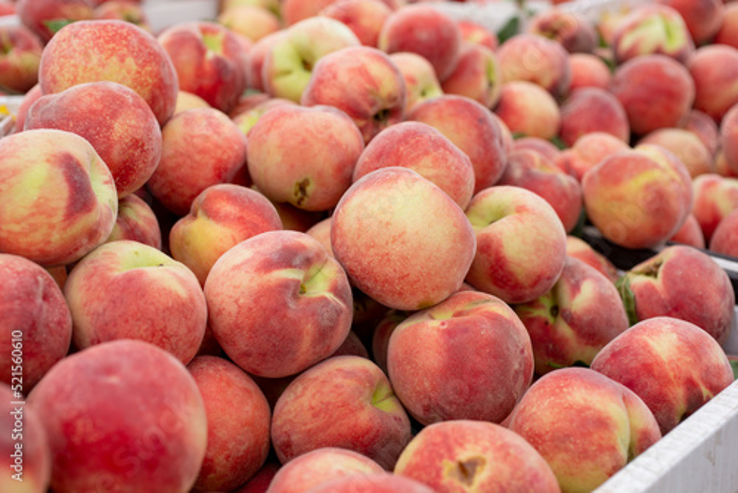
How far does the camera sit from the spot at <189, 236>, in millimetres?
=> 572 mm
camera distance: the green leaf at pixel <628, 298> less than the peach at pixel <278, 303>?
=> no
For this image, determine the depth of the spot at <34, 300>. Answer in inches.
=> 18.3 in
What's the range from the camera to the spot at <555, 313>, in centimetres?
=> 61.6 cm
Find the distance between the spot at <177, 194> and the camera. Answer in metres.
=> 0.609 m
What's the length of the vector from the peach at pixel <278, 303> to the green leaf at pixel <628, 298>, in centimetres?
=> 23.9 cm
